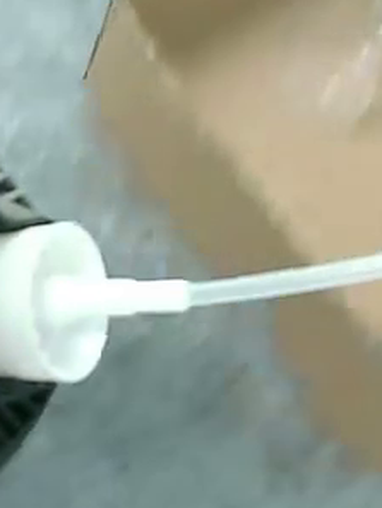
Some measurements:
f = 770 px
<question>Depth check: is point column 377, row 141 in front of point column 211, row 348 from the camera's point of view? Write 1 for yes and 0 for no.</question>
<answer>0</answer>
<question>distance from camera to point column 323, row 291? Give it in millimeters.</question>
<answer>229</answer>
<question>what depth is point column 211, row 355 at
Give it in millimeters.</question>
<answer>244</answer>
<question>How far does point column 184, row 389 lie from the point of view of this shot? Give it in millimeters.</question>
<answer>236</answer>
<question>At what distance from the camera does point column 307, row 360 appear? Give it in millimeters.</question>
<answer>246</answer>
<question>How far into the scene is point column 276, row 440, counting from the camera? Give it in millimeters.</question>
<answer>240</answer>
